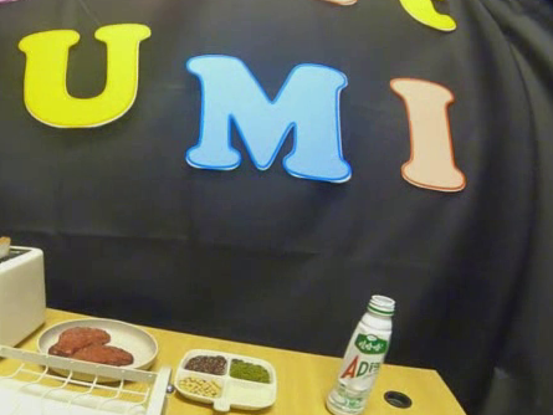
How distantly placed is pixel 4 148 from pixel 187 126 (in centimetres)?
41.0

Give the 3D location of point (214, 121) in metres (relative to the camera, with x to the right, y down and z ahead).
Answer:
(-0.114, -0.206, 0.838)

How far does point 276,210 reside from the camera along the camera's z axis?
859mm

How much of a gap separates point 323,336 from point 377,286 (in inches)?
6.88

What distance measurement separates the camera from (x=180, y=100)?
0.83 meters

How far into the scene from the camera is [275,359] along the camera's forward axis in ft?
2.32

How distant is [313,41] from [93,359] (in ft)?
2.87

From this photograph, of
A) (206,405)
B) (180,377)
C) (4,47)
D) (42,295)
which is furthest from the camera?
(4,47)

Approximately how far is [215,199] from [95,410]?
21.27 inches

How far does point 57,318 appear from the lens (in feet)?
2.24

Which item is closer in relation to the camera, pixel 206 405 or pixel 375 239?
pixel 206 405

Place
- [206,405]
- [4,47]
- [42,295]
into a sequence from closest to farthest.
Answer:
1. [206,405]
2. [42,295]
3. [4,47]

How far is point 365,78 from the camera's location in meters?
0.89

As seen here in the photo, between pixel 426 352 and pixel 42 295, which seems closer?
pixel 42 295

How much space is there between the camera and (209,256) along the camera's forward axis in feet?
2.74

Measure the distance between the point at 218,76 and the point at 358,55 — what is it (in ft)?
1.13

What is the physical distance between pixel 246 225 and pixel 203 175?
14.5cm

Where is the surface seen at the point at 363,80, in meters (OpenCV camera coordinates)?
(0.232, -0.335, 0.890)

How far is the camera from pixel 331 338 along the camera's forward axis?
877 mm

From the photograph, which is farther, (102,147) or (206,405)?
(102,147)

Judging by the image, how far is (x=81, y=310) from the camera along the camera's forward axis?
2.586ft

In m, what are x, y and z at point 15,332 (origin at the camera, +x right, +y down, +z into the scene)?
(-0.407, 0.222, 0.517)

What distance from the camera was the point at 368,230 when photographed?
0.89m
